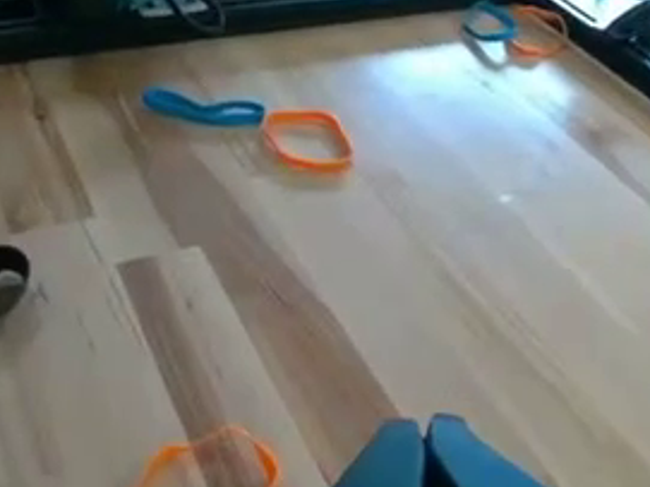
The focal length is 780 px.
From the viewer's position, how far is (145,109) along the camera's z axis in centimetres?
50.7

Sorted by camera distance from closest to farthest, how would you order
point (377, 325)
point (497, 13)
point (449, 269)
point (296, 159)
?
point (377, 325)
point (449, 269)
point (296, 159)
point (497, 13)

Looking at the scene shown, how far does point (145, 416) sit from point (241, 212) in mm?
146

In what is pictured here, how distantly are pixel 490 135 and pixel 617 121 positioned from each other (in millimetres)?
103

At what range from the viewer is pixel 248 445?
313 millimetres

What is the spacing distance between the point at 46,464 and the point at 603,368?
9.83 inches

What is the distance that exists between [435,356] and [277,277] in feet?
0.295

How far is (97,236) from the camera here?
407 mm

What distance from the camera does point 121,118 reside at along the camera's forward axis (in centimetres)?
49.7

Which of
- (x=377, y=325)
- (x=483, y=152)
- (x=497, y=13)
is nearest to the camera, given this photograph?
(x=377, y=325)

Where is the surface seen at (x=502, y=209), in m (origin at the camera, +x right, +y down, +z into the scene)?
(0.103, -0.019, 0.453)

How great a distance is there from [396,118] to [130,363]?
26.1 cm

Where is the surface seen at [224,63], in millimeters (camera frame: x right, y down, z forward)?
(-70, -125, 562)

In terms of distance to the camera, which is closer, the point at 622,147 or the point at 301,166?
the point at 301,166

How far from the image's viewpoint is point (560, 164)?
497mm

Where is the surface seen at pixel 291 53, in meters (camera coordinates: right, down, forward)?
(-0.024, -0.137, 0.583)

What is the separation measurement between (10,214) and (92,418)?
0.147 m

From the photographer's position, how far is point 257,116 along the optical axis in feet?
1.641

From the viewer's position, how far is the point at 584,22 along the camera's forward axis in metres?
0.627

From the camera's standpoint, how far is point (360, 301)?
0.385m

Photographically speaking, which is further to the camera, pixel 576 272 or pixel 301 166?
pixel 301 166

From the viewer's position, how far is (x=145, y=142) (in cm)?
47.8
